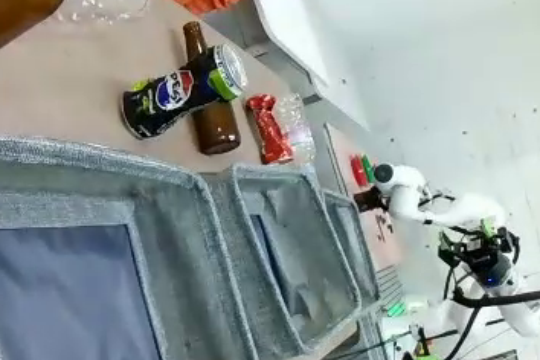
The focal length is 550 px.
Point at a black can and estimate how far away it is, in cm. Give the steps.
Location: (156, 104)
Opposite edges: (124, 121), (242, 63)
Size in pixels = √((242 - 124)² + (121 - 63)²) = 131 px
Physical size ≈ 13.7 cm
Distance from the camera = focal length × physical size / size in pixels = 550 × 13.7 / 131 = 57.5 cm
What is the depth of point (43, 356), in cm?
37.9
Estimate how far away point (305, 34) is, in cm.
170.5
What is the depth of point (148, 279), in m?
0.519
